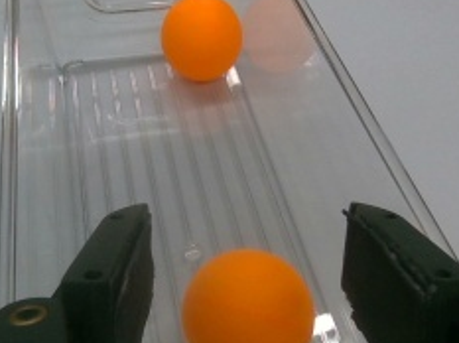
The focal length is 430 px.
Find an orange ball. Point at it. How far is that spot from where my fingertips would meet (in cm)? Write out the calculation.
Where the fingertips would meet: at (243, 239), depth ≈ 11.4 cm
Orange ball: at (201, 26), depth ≈ 19.7 cm
Ahead = object depth - fingertip depth = 19.7 - 11.4 = 8.3 cm
Right of the fingertips ≈ -1.2 cm
Down from the fingertips ≈ -9.3 cm
Distance = √(ahead² + right² + down²) = √(8.3² + (-1.2)² + (-9.3)²) = 12.5 cm
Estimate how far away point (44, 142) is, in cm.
20.4
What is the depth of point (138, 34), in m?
0.245
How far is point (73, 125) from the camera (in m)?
0.210
